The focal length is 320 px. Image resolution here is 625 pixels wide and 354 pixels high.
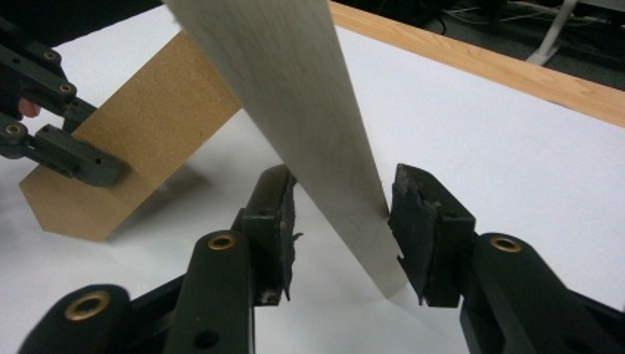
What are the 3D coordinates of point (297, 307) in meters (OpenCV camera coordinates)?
(-0.009, 0.081, 0.198)

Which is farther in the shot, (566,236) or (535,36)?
(535,36)

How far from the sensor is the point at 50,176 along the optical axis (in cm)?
20.9

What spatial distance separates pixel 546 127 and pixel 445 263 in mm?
291

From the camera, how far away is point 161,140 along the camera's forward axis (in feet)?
0.575

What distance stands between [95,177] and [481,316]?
0.631 feet

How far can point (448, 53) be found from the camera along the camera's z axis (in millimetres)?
412

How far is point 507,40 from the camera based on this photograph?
1569mm

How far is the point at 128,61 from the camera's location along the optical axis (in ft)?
1.318

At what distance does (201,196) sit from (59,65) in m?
0.123

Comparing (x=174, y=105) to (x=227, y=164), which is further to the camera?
(x=227, y=164)

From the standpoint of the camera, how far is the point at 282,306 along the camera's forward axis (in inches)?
7.85

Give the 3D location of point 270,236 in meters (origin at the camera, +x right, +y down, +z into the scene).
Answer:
(-0.009, 0.014, 0.072)

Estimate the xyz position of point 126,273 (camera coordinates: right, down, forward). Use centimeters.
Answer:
(-12.7, 6.6, 21.8)

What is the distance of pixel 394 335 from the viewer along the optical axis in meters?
0.185

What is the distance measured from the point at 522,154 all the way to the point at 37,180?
14.55 inches

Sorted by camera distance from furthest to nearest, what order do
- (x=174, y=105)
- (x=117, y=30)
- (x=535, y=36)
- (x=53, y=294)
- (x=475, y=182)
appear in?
1. (x=535, y=36)
2. (x=117, y=30)
3. (x=475, y=182)
4. (x=53, y=294)
5. (x=174, y=105)

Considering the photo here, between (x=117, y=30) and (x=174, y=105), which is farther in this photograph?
(x=117, y=30)

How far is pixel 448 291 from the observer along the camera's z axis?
0.075 m

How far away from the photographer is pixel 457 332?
0.605 feet

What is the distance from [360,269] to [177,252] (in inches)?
5.05

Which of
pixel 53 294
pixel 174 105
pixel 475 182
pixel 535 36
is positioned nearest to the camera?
pixel 174 105

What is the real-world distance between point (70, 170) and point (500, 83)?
0.413 m
